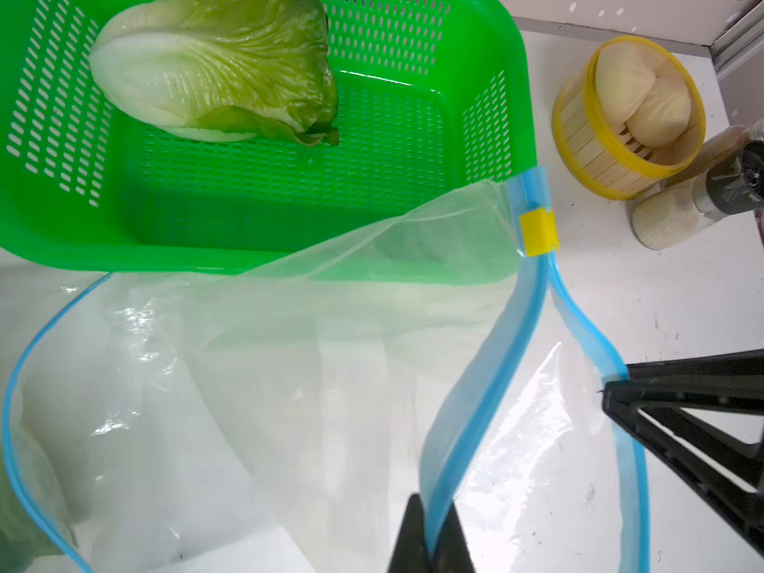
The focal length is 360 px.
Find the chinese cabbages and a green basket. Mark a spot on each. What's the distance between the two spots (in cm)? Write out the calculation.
Chinese cabbages: at (211, 69), depth ≈ 26.1 cm
Green basket: at (49, 226), depth ≈ 22.9 cm
Offset across the image ≈ 14.0 cm
Depth offset = 26.1 - 22.9 = 3.2 cm
Straight-line distance = sqrt(offset across the image^2 + depth offset^2) = sqrt(14.0^2 + 3.2^2) = 14.4 cm
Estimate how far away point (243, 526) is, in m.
0.286
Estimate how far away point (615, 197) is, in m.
0.445
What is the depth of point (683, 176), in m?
0.426
